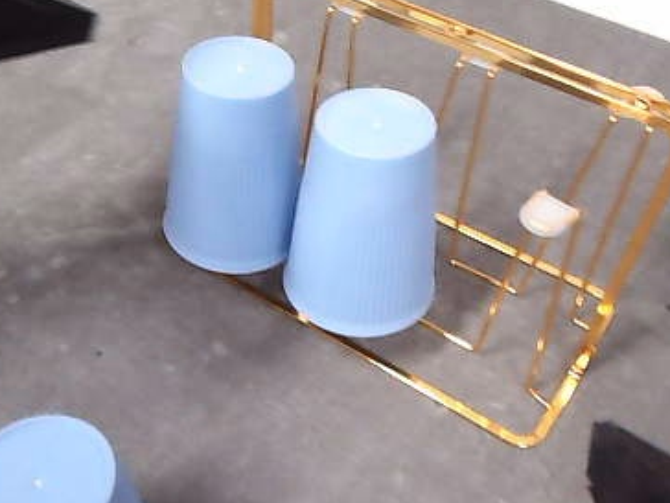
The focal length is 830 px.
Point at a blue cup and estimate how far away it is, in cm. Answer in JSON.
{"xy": [236, 140], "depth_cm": 40.7}
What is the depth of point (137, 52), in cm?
68.0
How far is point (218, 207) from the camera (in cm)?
43.3
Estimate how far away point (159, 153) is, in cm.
59.4
